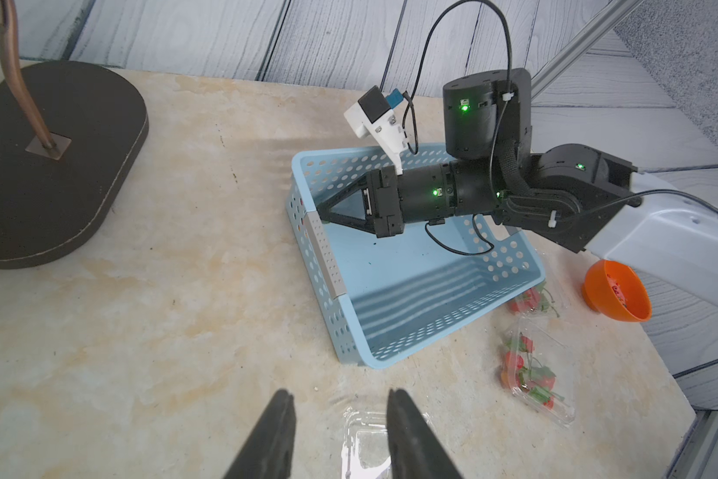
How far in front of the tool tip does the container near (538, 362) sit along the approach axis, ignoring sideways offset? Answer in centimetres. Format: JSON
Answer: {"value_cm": 21.8}
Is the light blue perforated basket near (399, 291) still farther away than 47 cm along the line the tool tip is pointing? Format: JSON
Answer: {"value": false}
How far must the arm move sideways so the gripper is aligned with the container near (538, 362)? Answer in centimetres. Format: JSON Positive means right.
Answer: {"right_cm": 28.9}
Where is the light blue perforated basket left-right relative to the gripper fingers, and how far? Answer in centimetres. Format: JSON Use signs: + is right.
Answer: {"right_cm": 9.0}
